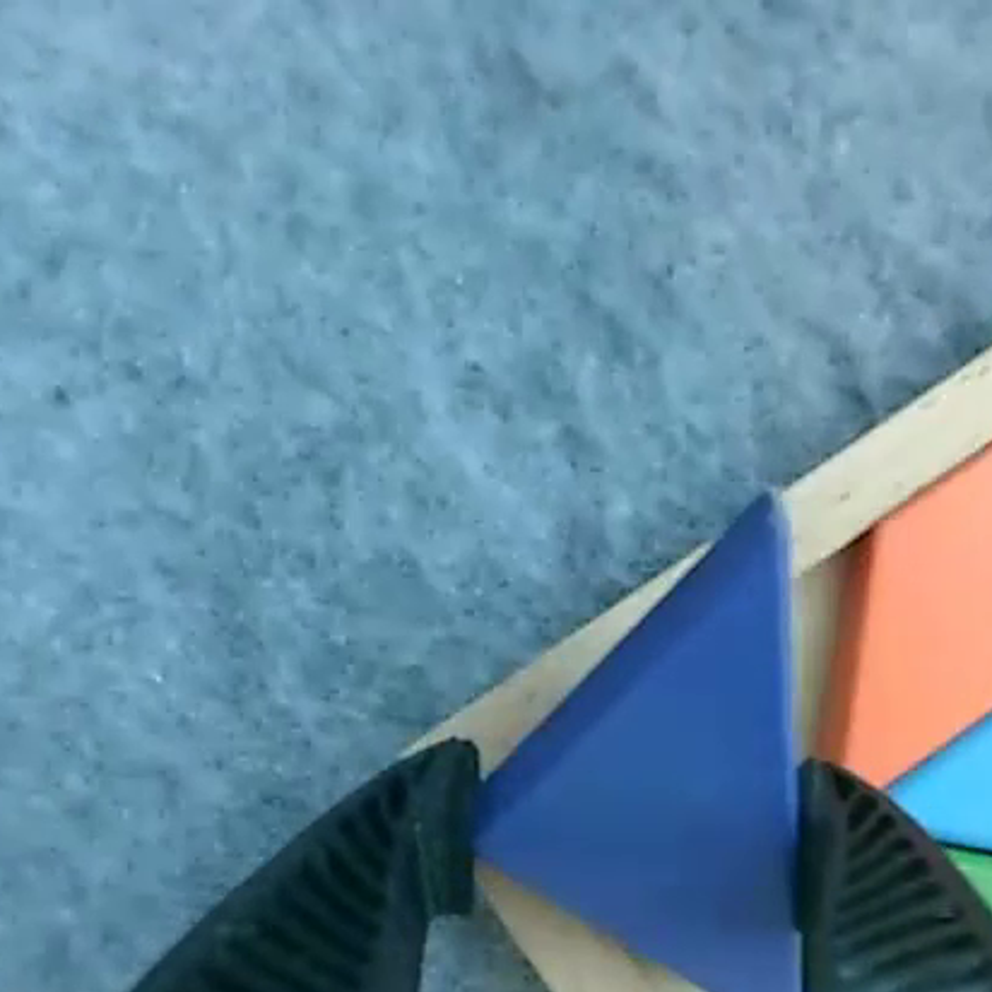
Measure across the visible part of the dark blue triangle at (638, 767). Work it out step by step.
Physical span ~ 3.0 cm
Edge pixels: (500, 770), (796, 765)
Apparent span = sqrt((796 - 500)**2 + (770 - 765)**2) = 296 px
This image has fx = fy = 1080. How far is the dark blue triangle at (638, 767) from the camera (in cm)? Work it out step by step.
Depth = focal length * physical span / apparent span = 1080 * 3.0 / 296 = 10.9 cm
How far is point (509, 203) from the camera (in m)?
0.13
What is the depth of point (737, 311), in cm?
13.5
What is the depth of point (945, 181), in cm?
13.8
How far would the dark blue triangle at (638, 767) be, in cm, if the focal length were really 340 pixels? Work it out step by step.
Depth = focal length * physical span / apparent span = 340 * 3.0 / 296 = 3.4 cm
